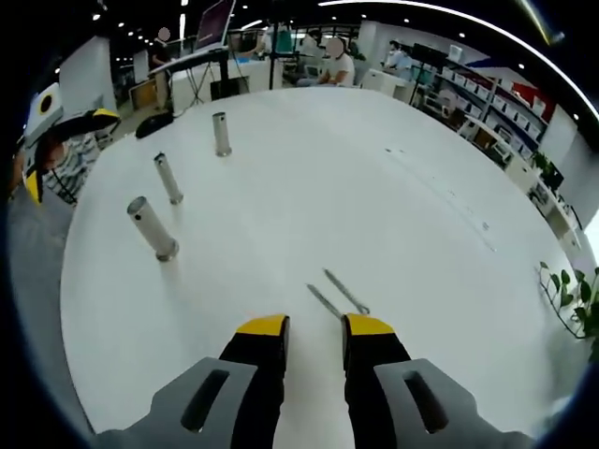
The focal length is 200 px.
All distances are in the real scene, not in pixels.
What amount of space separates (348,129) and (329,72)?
6.873 ft

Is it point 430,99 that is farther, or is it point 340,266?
point 430,99

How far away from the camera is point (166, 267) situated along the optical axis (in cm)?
14.7

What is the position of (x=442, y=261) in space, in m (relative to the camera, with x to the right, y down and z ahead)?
(0.148, 0.037, 0.183)

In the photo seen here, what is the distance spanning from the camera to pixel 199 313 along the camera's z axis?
0.13 meters

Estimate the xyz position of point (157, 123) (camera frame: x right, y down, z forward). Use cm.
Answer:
(-36.9, -25.7, 32.7)

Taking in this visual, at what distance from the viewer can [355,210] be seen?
215 mm

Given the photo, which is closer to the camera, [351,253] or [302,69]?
[351,253]

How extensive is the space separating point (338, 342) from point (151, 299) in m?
0.16

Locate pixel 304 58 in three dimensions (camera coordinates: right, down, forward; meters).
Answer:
(-0.064, -2.483, 2.112)

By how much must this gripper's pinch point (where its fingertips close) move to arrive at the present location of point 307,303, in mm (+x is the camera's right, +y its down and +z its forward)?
(-5, -3, 21)

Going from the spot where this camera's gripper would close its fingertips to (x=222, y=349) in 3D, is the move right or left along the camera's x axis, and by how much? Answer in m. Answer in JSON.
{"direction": "left", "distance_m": 0.067}

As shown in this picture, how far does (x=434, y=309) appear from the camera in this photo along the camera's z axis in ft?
0.49

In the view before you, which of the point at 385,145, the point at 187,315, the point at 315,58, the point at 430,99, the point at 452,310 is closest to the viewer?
the point at 187,315

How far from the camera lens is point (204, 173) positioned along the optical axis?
0.765 feet

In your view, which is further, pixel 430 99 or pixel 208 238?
pixel 430 99

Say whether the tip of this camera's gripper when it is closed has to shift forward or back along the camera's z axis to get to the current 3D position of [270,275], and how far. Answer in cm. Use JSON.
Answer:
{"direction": "forward", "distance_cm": 3.3}

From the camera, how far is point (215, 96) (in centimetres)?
164.0

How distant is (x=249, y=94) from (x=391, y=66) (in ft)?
14.54

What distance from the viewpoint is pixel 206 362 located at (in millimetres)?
56

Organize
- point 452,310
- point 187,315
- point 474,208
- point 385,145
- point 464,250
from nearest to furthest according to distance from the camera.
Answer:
point 187,315 → point 452,310 → point 464,250 → point 474,208 → point 385,145

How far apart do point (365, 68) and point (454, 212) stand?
3.15 meters

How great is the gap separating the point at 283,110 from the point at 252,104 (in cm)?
10.6

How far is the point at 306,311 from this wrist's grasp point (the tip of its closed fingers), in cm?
1.8

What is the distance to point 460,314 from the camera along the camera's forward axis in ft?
0.47

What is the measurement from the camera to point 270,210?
0.665ft
